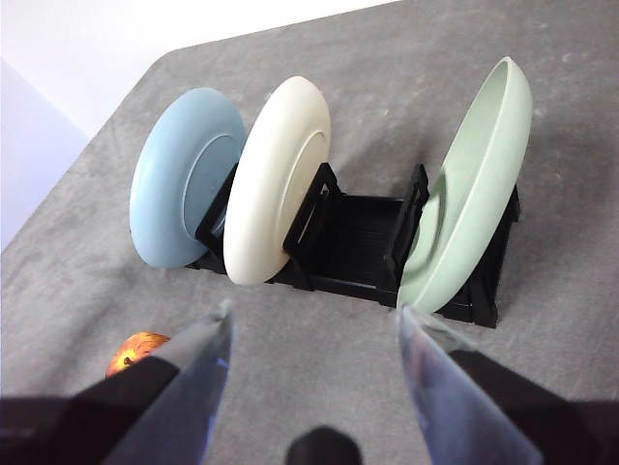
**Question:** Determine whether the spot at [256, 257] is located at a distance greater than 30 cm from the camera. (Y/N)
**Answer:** Y

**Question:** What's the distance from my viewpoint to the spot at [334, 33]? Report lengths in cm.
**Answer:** roughly 74.3 cm

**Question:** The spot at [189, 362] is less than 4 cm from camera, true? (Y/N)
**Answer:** N

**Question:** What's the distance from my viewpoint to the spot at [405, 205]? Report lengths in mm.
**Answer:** roughly 382 mm

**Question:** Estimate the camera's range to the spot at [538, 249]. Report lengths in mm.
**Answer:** roughly 375 mm

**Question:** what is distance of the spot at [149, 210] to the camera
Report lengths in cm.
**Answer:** roughly 41.1 cm

